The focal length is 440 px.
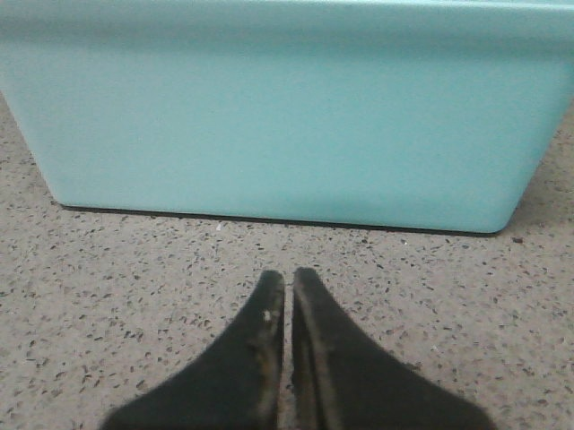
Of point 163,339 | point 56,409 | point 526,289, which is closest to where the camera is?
point 56,409

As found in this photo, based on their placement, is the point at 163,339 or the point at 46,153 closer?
the point at 163,339

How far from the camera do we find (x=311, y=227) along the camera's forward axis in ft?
0.68

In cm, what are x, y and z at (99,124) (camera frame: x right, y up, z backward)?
(-7.7, 3.0, -18.2)

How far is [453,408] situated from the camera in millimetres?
54

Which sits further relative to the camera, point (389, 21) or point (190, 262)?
point (190, 262)

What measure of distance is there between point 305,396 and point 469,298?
11.5 centimetres

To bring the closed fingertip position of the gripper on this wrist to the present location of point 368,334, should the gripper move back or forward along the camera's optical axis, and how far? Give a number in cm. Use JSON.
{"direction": "forward", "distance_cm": 4.5}

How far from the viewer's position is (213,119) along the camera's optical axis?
6.93 inches

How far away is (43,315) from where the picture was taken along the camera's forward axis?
0.16m

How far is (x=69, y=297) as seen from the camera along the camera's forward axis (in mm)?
171

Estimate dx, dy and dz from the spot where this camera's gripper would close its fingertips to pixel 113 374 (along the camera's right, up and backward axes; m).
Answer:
(-0.057, -0.025, -0.030)

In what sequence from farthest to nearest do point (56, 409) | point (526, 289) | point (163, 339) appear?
point (526, 289) → point (163, 339) → point (56, 409)

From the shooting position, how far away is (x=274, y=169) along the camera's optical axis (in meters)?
0.19

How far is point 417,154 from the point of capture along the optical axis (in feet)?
0.58

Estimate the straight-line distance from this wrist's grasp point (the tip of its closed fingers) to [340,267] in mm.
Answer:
75

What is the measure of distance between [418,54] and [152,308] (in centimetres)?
13.3

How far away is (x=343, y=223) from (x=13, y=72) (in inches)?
5.89

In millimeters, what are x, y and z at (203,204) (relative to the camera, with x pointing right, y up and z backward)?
(-39, -3, -205)

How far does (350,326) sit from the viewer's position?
0.08 m

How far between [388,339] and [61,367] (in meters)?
0.11

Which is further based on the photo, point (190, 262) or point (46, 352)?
point (190, 262)

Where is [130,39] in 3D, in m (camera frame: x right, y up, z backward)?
(-0.056, 0.057, -0.160)

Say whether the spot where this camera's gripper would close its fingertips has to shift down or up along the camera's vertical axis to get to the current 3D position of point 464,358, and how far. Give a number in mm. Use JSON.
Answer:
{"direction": "down", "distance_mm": 23}

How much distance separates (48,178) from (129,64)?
2.88 inches

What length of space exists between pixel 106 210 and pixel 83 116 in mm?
51

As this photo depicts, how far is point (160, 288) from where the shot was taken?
0.18 meters
